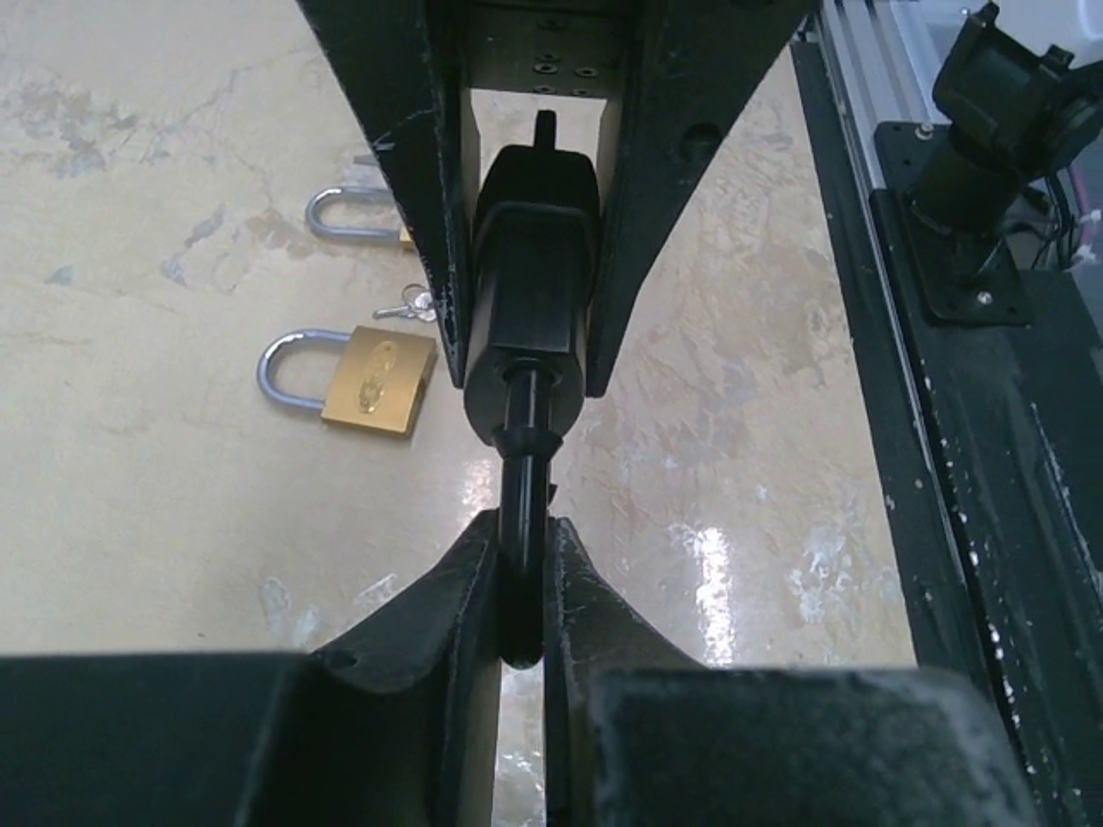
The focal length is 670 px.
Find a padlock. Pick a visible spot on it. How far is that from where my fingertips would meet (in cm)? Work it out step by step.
Where the fingertips would meet: at (525, 530), depth ≈ 14.8 cm
Padlock: at (381, 378), depth ≈ 39.0 cm
Ahead = object depth - fingertip depth = 39.0 - 14.8 = 24.2 cm
Right of the fingertips ≈ -9.7 cm
Down from the fingertips ≈ -4.8 cm
Distance = sqrt(ahead^2 + right^2 + down^2) = sqrt(24.2^2 + (-9.7)^2 + (-4.8)^2) = 26.5 cm
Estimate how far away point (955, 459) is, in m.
0.393
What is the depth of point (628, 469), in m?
0.384
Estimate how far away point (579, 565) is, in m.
0.110
